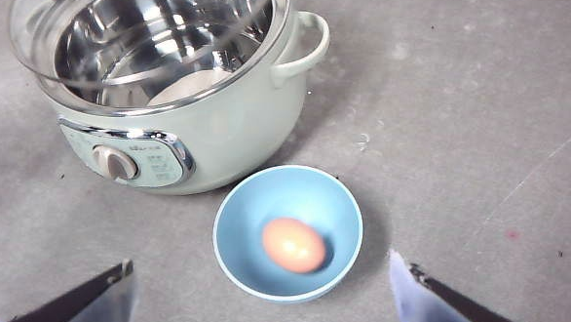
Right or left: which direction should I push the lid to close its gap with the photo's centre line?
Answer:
right
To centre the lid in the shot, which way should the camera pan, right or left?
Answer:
left
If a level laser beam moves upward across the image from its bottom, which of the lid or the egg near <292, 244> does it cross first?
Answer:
the egg
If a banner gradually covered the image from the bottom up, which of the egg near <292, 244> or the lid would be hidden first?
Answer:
the egg
